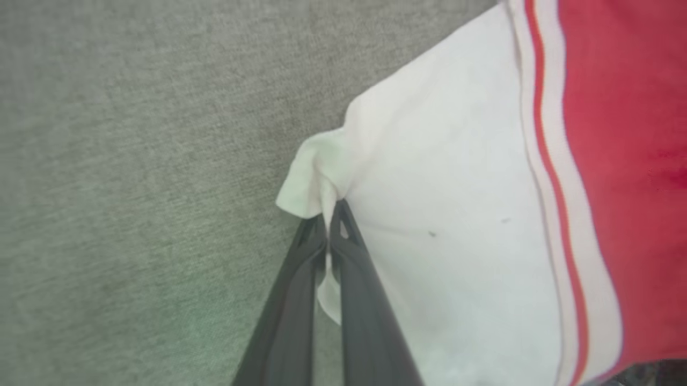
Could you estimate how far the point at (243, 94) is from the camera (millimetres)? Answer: 88
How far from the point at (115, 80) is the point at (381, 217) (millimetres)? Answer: 102
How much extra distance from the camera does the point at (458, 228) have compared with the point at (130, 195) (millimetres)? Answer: 21
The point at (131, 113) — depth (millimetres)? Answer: 84
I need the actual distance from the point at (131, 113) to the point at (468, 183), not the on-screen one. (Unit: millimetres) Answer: 124
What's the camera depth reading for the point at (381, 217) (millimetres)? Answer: 98
